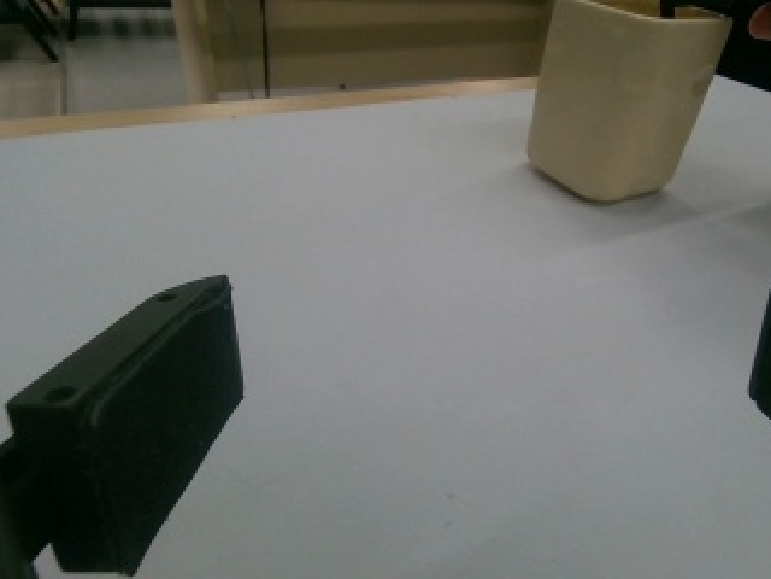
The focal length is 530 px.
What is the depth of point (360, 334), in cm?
22.3
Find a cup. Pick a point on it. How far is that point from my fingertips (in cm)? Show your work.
Where the fingertips would meet: pixel (487, 299), depth ≈ 11.2 cm
Cup: pixel (630, 61), depth ≈ 28.4 cm
Forward = object depth − fingertip depth = 28.4 − 11.2 = 17.2 cm
Right of the fingertips ≈ 9.3 cm
Down from the fingertips ≈ -12.6 cm
Distance = √(forward² + right² + down²) = √(17.2² + 9.3² + (-12.6)²) = 23.3 cm
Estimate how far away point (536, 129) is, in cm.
34.8
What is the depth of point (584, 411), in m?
0.199
